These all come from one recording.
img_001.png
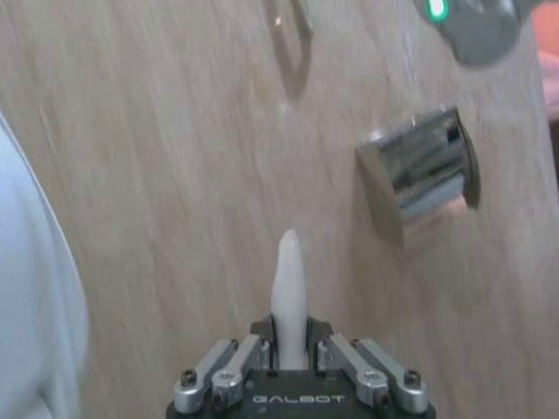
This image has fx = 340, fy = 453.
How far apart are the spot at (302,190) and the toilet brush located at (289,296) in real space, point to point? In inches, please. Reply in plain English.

The spot at (302,190) and the toilet brush located at (289,296) are 15.1 inches apart.

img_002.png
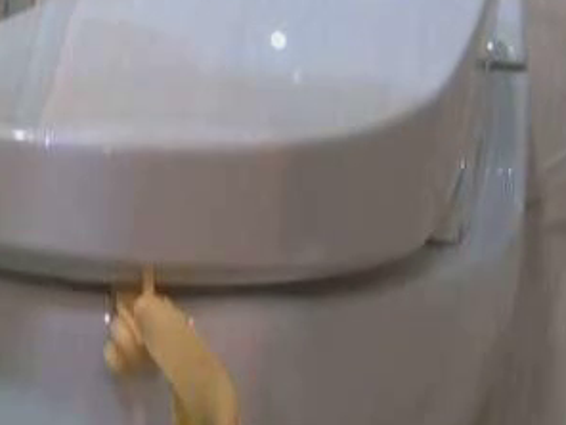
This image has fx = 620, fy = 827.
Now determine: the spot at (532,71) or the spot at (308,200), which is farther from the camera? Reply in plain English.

Checking the spot at (532,71) against the spot at (308,200), the farther from the camera turns out to be the spot at (532,71).

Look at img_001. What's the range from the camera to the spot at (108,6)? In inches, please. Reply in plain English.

The camera is separated from the spot at (108,6) by 21.0 inches.

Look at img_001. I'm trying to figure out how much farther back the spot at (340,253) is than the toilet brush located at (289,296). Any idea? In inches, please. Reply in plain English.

From the viewpoint, the spot at (340,253) is farther than the toilet brush located at (289,296) by approximately 15.3 inches.

